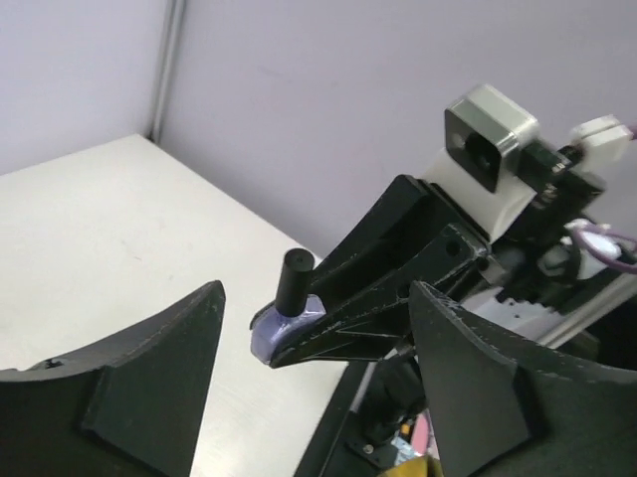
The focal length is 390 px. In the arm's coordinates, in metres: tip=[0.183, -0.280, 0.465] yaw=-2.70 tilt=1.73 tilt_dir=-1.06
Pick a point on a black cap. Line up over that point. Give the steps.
Black cap: pixel (293, 290)
Going straight down, the gripper lands: below the image
Error right in the image: about 0.001 m
Error up in the image: about 0.027 m
Image right, in the arm's axes = (cos(yaw), sin(yaw)) = (cos(-2.70), sin(-2.70)) = (-0.904, -0.427)
Image up, in the arm's axes = (-sin(yaw), cos(yaw)) = (0.427, -0.904)
Move = error right * image right + error up * image up = 0.001 * (-0.904, -0.427) + 0.027 * (0.427, -0.904) = (0.011, -0.025) m
Goal = tip + move = (0.183, -0.280) + (0.011, -0.025) = (0.194, -0.305) m
Distance to move = sqrt(0.011^2 + (-0.025)^2) = 0.027 m
Lined up before the move (within 0.02 m)? 0.027 >= 0.02, so no
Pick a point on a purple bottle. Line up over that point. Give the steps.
Purple bottle: pixel (295, 310)
Going straight down, the gripper lands: below the image
Error right in the image: about 0.008 m
Error up in the image: about 0.028 m
Image right, in the arm's axes = (cos(yaw), sin(yaw)) = (cos(-2.70), sin(-2.70)) = (-0.904, -0.427)
Image up, in the arm's axes = (-sin(yaw), cos(yaw)) = (0.427, -0.904)
Move = error right * image right + error up * image up = 0.008 * (-0.904, -0.427) + 0.028 * (0.427, -0.904) = (0.005, -0.029) m
Goal = tip + move = (0.183, -0.280) + (0.005, -0.029) = (0.188, -0.309) m
Distance to move = sqrt(0.005^2 + (-0.029)^2) = 0.029 m
Lined up before the move (within 0.02 m)? 0.029 >= 0.02, so no
